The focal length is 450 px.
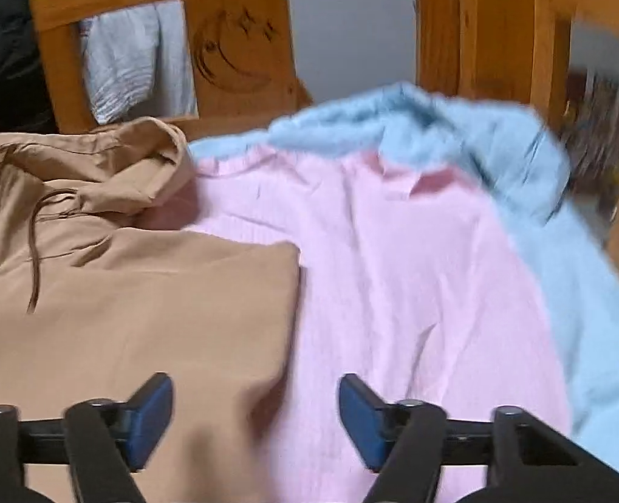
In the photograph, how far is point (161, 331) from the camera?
0.251 m

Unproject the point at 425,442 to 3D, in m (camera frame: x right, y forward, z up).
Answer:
(0.022, 0.077, -0.035)

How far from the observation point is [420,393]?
0.226 metres

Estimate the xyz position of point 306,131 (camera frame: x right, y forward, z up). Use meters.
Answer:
(-0.002, 0.463, 0.124)

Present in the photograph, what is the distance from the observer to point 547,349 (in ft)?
0.798

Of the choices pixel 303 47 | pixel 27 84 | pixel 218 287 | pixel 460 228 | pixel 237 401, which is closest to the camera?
pixel 237 401

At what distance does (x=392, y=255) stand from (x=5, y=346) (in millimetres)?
276

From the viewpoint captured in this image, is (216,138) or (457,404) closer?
(457,404)

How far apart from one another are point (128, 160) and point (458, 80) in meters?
0.363

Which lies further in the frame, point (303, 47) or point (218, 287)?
point (303, 47)

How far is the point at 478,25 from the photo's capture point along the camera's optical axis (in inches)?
16.07

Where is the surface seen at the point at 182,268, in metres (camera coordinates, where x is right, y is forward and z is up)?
(-0.086, 0.301, -0.011)

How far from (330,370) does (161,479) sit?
0.109 metres

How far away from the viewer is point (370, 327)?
0.272m

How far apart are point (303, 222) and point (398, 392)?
17.7 cm

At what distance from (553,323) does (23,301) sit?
1.191 feet

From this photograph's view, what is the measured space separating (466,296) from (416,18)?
1.102 feet

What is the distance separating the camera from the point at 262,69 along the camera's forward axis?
47.6 centimetres

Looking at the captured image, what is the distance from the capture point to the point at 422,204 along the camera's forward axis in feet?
1.260

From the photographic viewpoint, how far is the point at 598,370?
23.5cm

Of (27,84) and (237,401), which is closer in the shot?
(237,401)

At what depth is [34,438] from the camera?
0.242 ft

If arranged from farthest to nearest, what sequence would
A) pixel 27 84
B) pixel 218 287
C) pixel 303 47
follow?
pixel 303 47
pixel 27 84
pixel 218 287
